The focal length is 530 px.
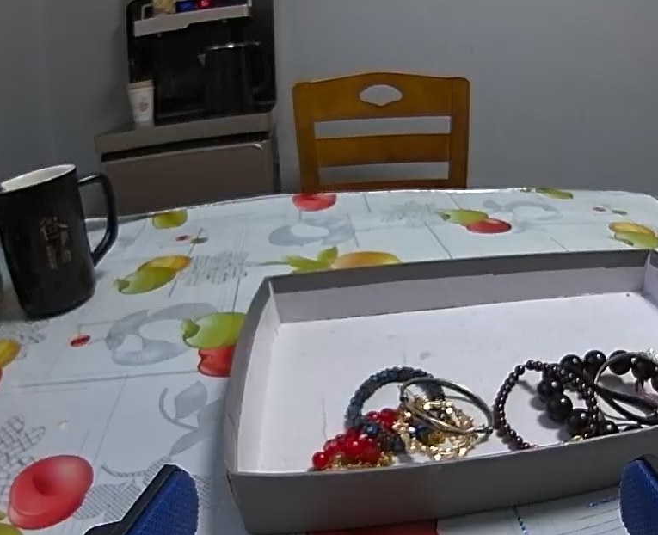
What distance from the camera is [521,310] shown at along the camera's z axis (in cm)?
35.1

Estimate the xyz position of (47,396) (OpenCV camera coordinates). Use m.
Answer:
(-0.187, 0.077, 0.305)

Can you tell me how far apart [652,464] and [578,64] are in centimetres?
159.1

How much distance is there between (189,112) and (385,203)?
35.43 inches

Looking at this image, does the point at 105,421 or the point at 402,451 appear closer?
the point at 402,451

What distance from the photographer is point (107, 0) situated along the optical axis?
127.9 cm

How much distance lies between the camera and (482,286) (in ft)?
1.180

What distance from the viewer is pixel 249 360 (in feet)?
0.925

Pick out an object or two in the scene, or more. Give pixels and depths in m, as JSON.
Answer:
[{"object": "shallow grey tray", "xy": [497, 496], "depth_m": 0.190}, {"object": "black mug", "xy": [45, 242], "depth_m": 0.394}]

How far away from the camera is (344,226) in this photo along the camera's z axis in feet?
1.842

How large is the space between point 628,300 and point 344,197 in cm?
37.8

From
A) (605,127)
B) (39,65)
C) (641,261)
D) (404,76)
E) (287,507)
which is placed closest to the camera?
(287,507)

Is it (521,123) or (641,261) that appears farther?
(521,123)

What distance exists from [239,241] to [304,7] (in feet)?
3.367

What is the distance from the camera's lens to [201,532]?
0.659ft

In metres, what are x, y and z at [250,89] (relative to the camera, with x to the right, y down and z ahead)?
(-0.205, -0.446, 1.278)

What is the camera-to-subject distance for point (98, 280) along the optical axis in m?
0.481

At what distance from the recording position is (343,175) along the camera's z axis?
1.279m
